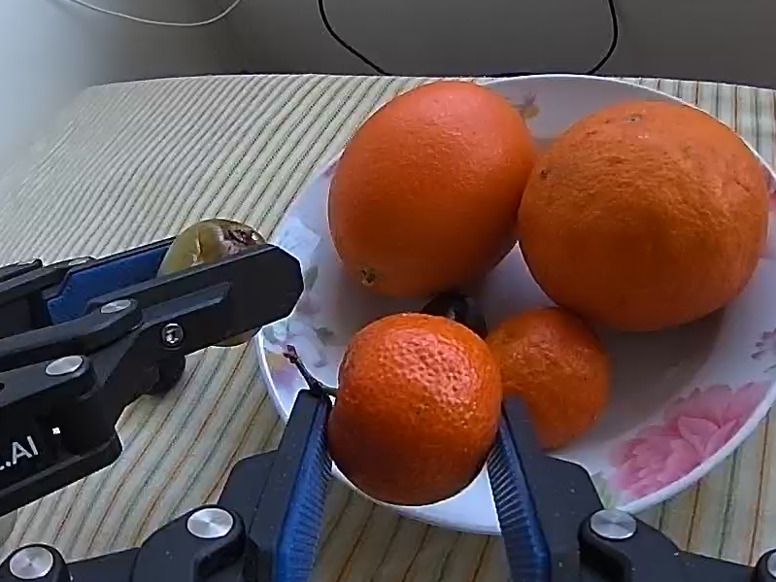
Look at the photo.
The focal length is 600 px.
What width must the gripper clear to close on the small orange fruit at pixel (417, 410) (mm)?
30 millimetres
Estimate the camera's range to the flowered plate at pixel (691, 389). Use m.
0.148 metres
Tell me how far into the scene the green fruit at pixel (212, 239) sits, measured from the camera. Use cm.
14.7 centimetres
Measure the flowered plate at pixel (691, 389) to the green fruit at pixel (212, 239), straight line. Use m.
0.134 metres
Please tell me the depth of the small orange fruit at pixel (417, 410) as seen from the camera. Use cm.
10.1 centimetres
